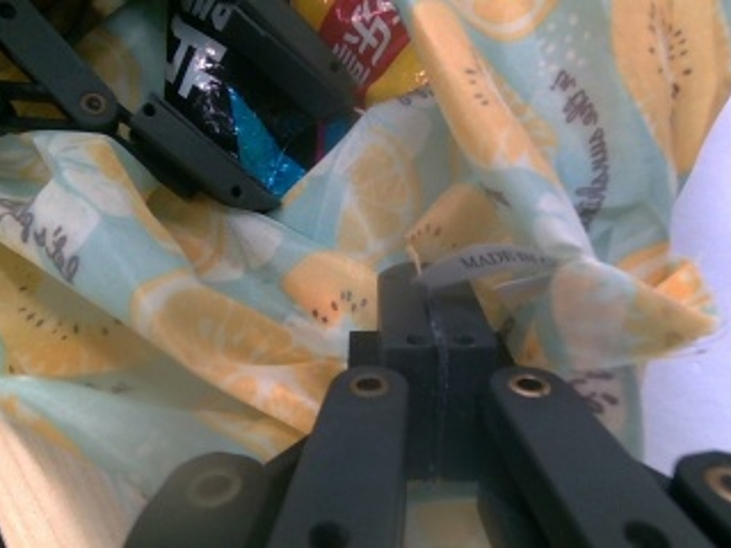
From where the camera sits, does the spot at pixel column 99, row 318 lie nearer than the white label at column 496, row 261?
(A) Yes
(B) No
B

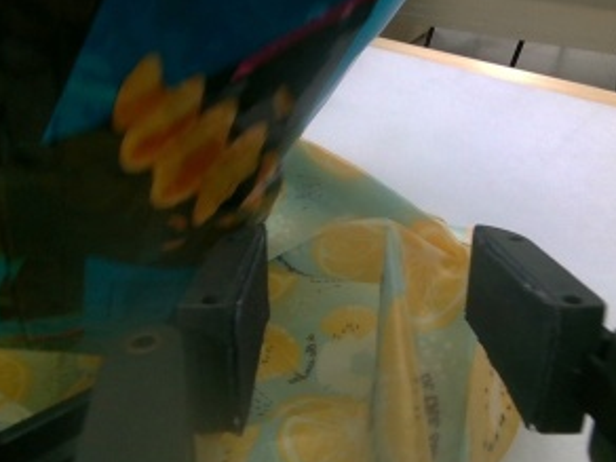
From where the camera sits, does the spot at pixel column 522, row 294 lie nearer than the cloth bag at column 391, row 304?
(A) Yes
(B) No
A

